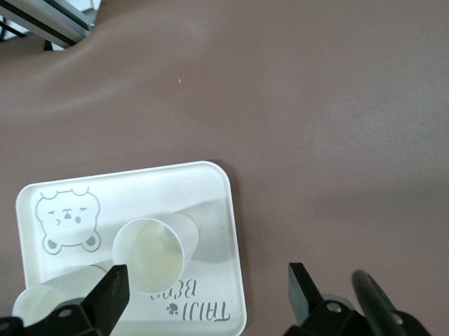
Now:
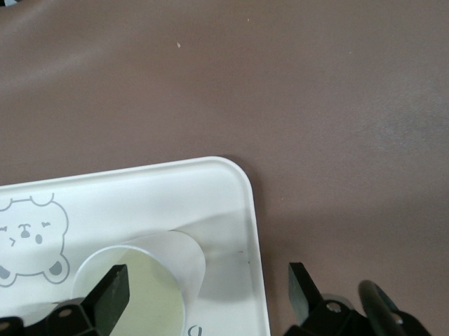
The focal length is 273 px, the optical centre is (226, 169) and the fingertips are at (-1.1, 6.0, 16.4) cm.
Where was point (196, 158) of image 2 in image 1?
[191, 162]
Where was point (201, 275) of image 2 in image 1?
[194, 241]
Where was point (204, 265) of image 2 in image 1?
[197, 236]
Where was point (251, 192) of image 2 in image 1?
[229, 185]
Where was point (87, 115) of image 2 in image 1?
[113, 129]
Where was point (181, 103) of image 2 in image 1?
[181, 122]
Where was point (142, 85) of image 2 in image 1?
[153, 108]
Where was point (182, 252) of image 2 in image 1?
[182, 224]
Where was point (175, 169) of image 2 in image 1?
[176, 170]
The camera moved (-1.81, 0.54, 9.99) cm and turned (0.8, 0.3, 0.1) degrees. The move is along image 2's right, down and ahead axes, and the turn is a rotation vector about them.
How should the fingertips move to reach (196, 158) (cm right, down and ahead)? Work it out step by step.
In image 1: (191, 162)
Lens distortion: small
Without the rotation = (191, 162) rotated by (-0.8, -0.3, -0.1) degrees = (190, 166)
Parallax in y = 166 - 158 = 8 px, too small to triangulate
Depth: about 23.0 cm
Right of the camera = (x - centre x) * depth / focal length = (196 - 226) * 23.0 / 273 = -2.5 cm
Down from the camera = (y - centre y) * depth / focal length = (158 - 169) * 23.0 / 273 = -0.9 cm
From the fingertips = (right, down, depth) - fingertips = (-2.5, -0.9, 23.0) - (-1.1, 6.0, 16.4) = (-1.4, -6.9, 6.6) cm
Between the fingers? no
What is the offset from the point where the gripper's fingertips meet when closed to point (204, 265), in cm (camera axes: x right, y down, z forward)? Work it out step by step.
In image 1: (197, 236)
Lens distortion: small
Without the rotation = (197, 236) rotated by (-0.8, -0.3, -0.1) degrees = (196, 240)
Parallax in y = 240 - 265 = -25 px
Pixels from centre = 240 - 169 = 71 px
Depth = (focal length * move down - pixels from centre * move ahead) / parallax = (273 * 0.54 - 71 * 9.99) / (-25) = (147.42 - 709.29) / (-25) = -561.87 / (-25) = 22.5 cm
Right of the camera = (x - centre x) * depth / focal length = (204 - 226) * 22.5 / 273 = -1.8 cm
Down from the camera = (y - centre y) * depth / focal length = (265 - 169) * 22.5 / 273 = 7.9 cm
From the fingertips = (right, down, depth) - fingertips = (-1.8, 7.9, 22.5) - (-1.1, 6.0, 16.4) = (-0.7, 1.9, 6.1) cm
Between the fingers? no
